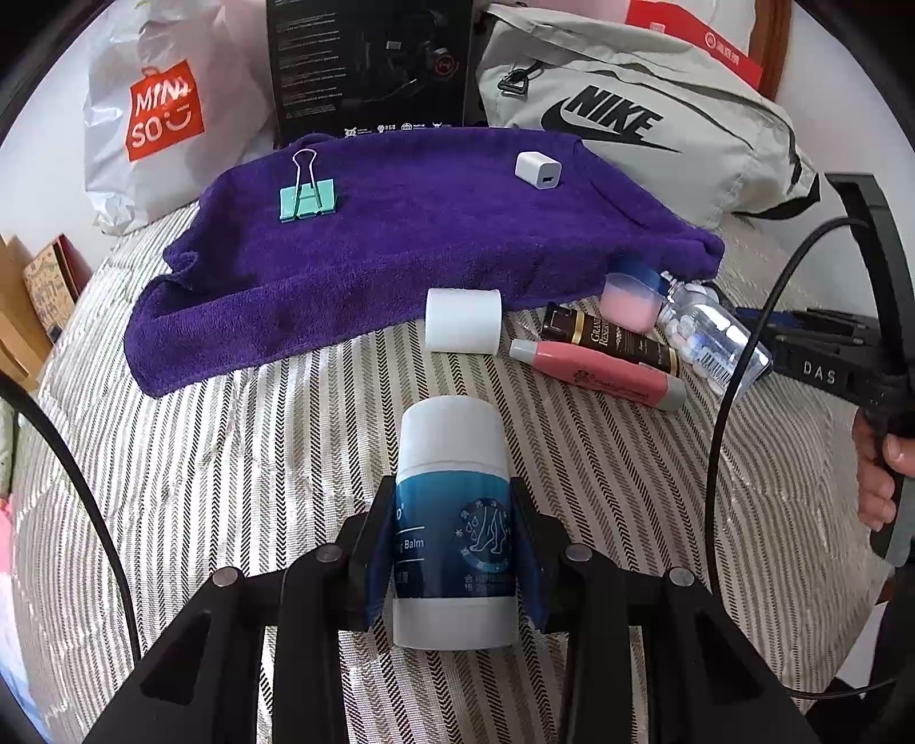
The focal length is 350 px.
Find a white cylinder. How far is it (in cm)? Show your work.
Location: (463, 320)
Edges: (425, 319), (501, 323)
Size in pixels = √((501 - 425)² + (323 - 319)²) = 76 px
Real size ≈ 3.1 cm
Distance = focal length × real size / size in pixels = 350 × 3.1 / 76 = 14.3 cm
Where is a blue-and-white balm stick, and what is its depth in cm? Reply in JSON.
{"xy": [451, 515], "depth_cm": 8.6}
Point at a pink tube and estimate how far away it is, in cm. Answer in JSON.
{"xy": [595, 371], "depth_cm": 14.3}
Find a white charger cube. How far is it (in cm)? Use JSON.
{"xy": [537, 170], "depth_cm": 23.5}
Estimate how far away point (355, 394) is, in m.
0.145
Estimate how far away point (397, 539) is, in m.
0.089
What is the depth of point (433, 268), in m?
0.143
